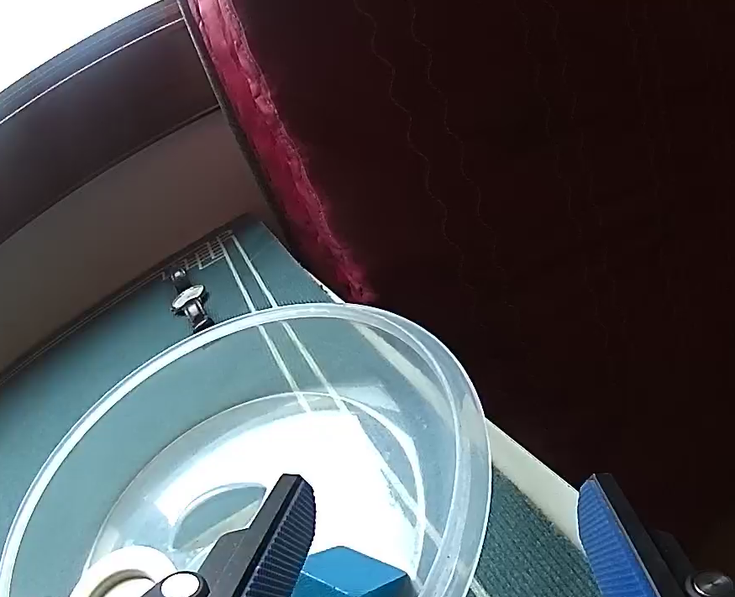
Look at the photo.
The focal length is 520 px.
viewer distance to the surface at (165, 20): 53.9 cm
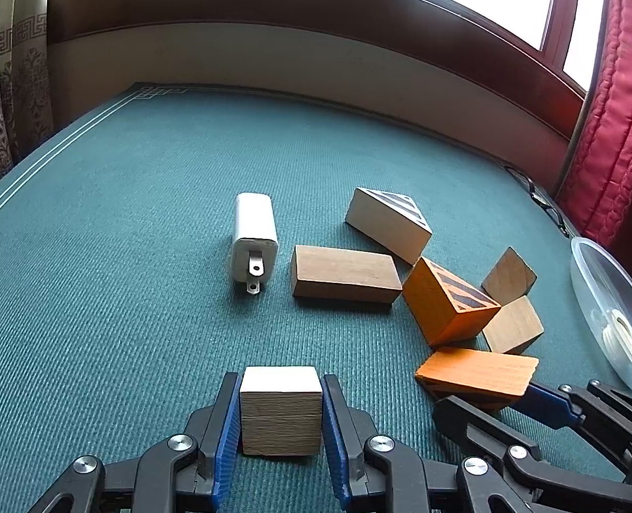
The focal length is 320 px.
viewer distance to the surface at (311, 247): 18.1 cm
